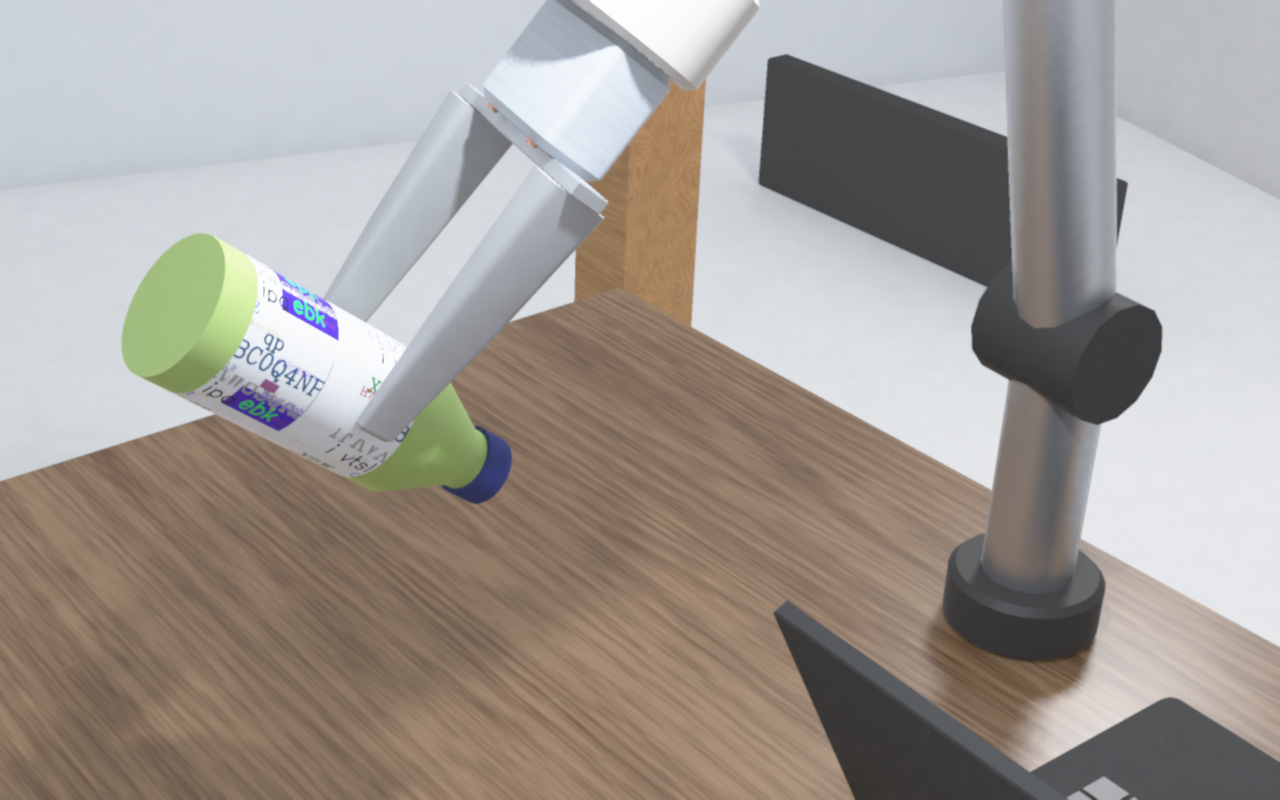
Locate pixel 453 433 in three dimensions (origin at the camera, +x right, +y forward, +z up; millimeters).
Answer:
(-73, 718, -13)

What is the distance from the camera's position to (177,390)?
0.652m

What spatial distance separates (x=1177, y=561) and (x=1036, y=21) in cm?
200.8

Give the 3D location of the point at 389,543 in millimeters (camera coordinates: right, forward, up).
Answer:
(-150, 1097, -86)

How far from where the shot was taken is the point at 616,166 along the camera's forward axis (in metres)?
2.226

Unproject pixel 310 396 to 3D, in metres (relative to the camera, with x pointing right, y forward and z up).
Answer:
(-0.120, 0.668, 0.001)

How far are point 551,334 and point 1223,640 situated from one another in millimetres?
538

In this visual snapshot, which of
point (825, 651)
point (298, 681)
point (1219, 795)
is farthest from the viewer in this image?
point (298, 681)

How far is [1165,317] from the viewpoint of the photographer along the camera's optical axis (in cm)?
345.7

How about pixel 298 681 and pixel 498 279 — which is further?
pixel 298 681

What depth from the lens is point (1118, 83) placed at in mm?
4443

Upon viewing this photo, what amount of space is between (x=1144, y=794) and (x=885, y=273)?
8.950 feet

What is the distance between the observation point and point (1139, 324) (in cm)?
93.8

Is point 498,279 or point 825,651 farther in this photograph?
point 825,651

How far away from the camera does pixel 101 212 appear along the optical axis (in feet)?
12.128

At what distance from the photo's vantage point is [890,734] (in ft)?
2.356

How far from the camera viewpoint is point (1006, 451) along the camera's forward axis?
0.991m

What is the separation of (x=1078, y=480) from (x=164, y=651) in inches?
19.79

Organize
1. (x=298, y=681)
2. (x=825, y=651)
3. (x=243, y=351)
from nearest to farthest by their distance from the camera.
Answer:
(x=243, y=351) < (x=825, y=651) < (x=298, y=681)

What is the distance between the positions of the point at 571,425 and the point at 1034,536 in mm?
356

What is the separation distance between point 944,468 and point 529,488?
274 mm

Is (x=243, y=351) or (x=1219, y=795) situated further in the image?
(x=1219, y=795)

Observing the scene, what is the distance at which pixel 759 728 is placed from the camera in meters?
0.956
